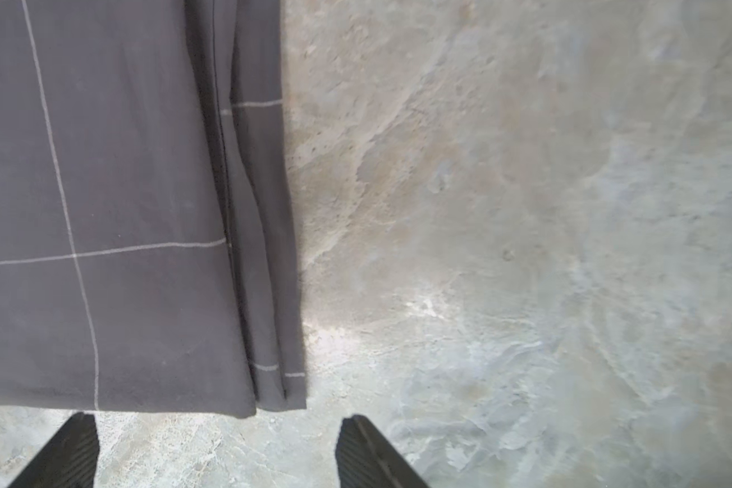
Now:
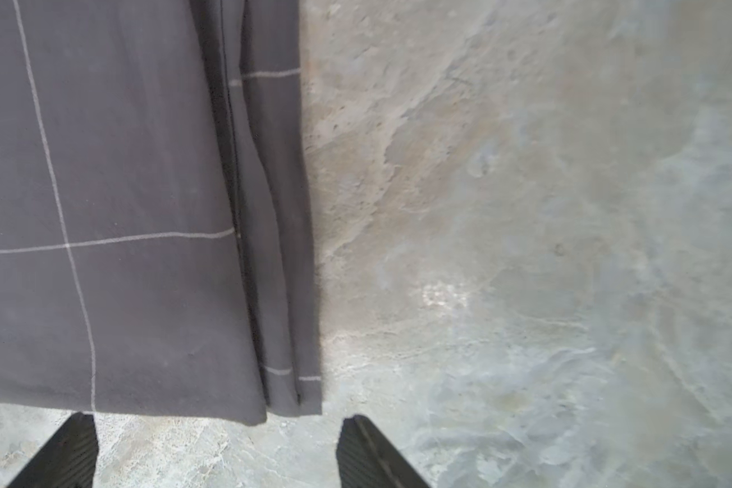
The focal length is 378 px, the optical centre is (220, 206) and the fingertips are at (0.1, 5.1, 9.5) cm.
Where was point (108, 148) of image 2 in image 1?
[113, 168]
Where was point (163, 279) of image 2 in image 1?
[161, 285]
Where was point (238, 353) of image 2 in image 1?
[230, 352]
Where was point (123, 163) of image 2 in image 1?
[127, 181]
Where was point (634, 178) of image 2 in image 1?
[564, 194]
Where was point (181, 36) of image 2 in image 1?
[179, 72]
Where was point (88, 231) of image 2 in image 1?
[94, 242]
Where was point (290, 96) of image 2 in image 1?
[274, 123]
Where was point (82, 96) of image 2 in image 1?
[91, 122]
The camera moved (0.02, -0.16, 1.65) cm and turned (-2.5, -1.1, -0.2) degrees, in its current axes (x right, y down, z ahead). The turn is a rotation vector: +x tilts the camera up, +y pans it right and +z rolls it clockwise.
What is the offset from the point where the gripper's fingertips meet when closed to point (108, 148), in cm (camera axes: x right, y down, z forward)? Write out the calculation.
Match in image 1: (113, 168)
Lens distortion: small
Without the rotation = (113, 168) rotated by (2.5, 1.1, 0.2) degrees = (120, 151)
Parallax in x = 120 - 108 = 12 px
Pixels from centre = 120 - 220 = -100 px
Depth = (focal length * move right - pixels from centre * move ahead) / parallax = (378 * 0.02 - (-100) * 1.65) / 12 = (7.56 - (-165)) / 12 = 172.56 / 12 = 14.4 cm
Right of the camera ≈ -4.3 cm
Down from the camera ≈ -2.0 cm
Offset = (right, down, depth) - fingertips = (-4.3, -2.0, 14.4) - (0.1, 5.1, 9.5) = (-4.4, -7.1, 4.9) cm
If I closed now, would that point be between the fingertips? no
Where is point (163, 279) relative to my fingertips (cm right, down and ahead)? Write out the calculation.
Match in image 1: (161, 285)
Lens distortion: small, but non-square pixels can throw off triangulation
Estimated depth ≈ 14.7 cm
Right of the camera = (x - centre x) * depth / focal length = (163 - 220) * 14.7 / 378 = -2.2 cm
Down from the camera = (y - centre y) * depth / focal length = (279 - 206) * 14.7 / 378 = 2.8 cm
Offset = (right, down, depth) - fingertips = (-2.2, 2.8, 14.7) - (0.1, 5.1, 9.5) = (-2.3, -2.3, 5.2) cm
If I closed now, would that point be between the fingertips? no
